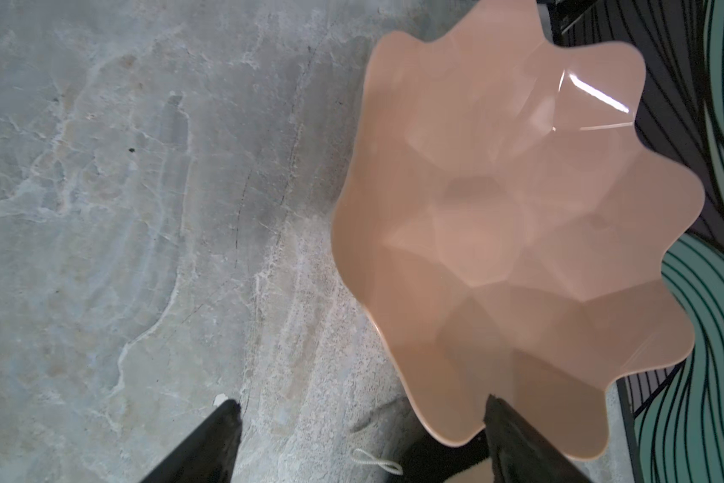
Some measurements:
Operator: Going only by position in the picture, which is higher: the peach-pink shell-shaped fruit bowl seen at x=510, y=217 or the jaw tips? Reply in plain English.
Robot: The peach-pink shell-shaped fruit bowl seen at x=510, y=217 is higher in the picture.
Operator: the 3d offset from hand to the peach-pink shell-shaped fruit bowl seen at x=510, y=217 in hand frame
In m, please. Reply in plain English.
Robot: 0.130 metres right, 0.003 metres up and 0.173 metres forward from the fingertips.
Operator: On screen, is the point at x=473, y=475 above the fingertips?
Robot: No.
